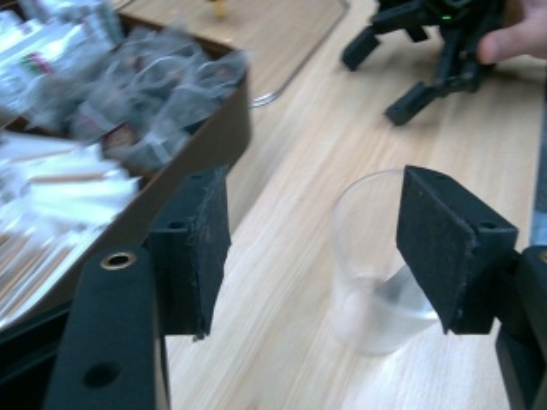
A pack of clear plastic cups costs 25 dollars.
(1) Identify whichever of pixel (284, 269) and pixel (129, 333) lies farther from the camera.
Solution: Pixel (284, 269).
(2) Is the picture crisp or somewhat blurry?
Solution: Somewhat blurry
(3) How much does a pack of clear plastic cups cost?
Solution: 25 dollars
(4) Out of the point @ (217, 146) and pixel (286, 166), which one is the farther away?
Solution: Pixel (286, 166).
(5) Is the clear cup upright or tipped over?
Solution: Upright
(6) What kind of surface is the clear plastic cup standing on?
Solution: Light wood-grain tabletop
